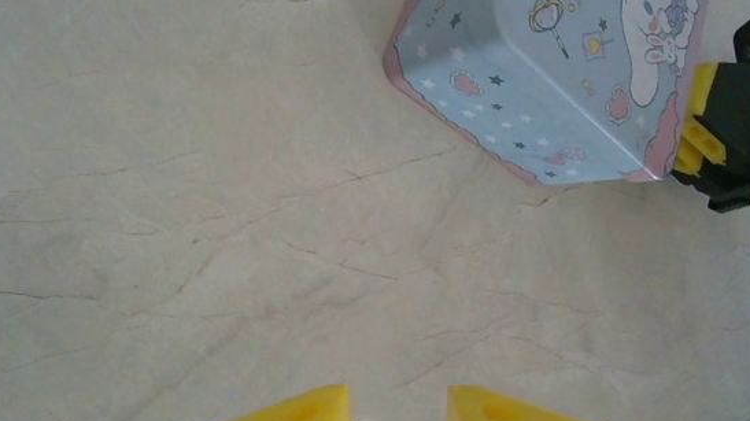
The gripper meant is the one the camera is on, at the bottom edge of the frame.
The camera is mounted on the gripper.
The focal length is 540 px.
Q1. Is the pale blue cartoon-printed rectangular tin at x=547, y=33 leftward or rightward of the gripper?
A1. Right.

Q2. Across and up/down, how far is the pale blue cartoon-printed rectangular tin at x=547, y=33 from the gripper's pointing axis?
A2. Right: 2.3 inches; up: 1.7 inches.

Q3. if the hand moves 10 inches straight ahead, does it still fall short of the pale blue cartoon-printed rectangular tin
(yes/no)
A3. No.

